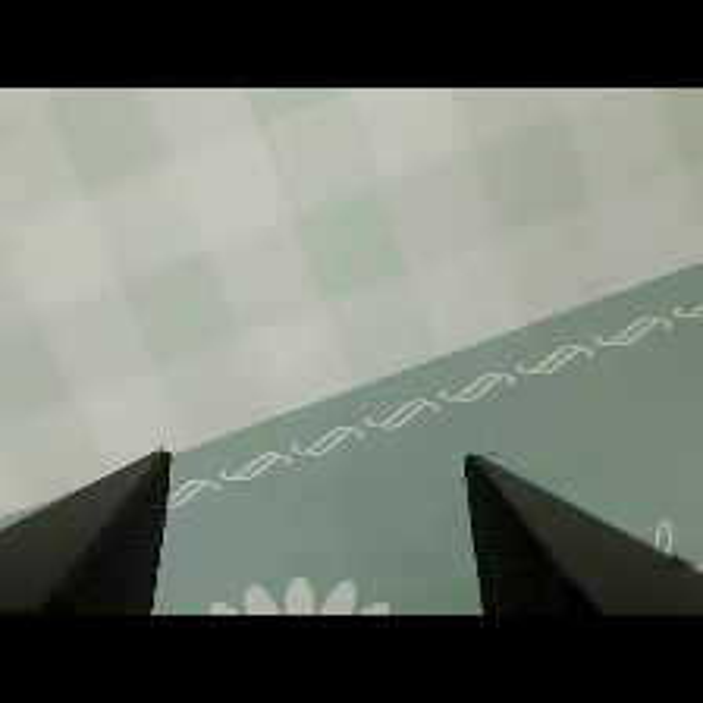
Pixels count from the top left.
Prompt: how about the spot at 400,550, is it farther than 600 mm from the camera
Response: no

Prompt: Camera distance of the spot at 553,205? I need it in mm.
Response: ~309 mm

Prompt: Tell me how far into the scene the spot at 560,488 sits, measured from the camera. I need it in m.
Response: ~0.335 m

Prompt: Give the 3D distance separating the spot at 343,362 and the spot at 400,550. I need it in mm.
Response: ~91 mm

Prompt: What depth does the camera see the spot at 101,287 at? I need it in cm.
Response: ~31.6 cm

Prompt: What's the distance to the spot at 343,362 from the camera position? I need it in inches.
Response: ~12.7 in

